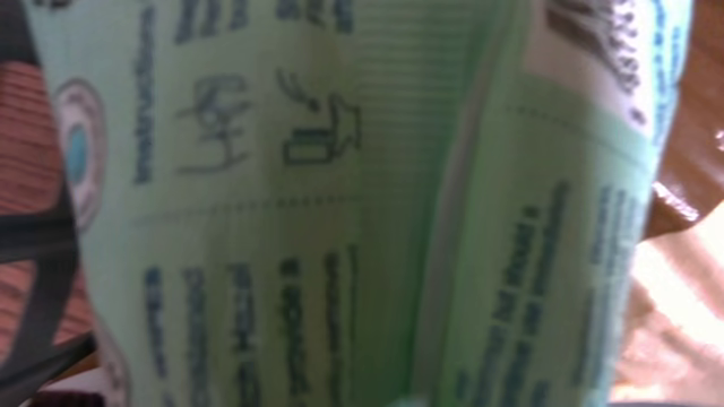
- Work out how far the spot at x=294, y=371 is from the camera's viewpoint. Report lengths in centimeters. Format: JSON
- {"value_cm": 6}
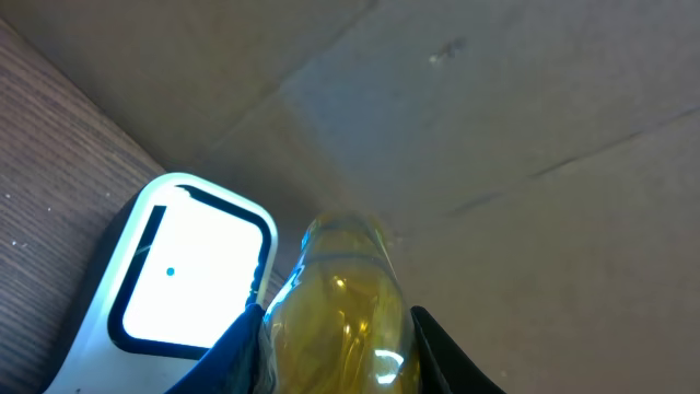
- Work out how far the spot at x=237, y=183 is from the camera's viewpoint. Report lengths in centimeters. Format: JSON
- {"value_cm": 29}
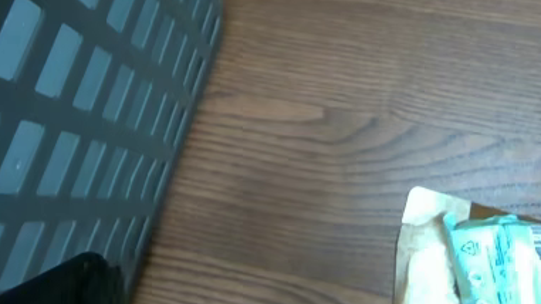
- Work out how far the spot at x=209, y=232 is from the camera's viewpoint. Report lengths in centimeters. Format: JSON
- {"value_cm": 35}
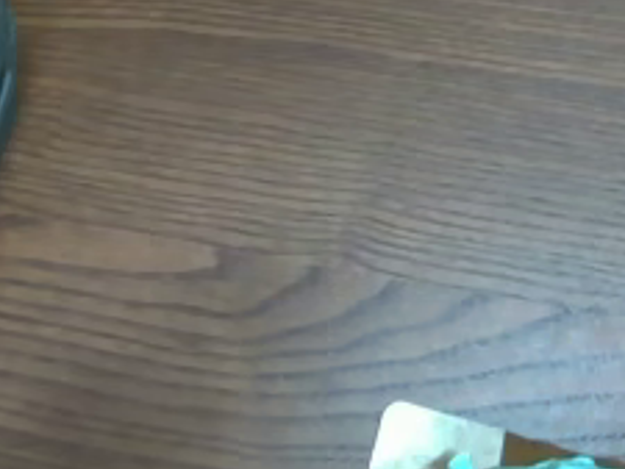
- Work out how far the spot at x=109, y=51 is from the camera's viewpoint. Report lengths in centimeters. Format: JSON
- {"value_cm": 37}
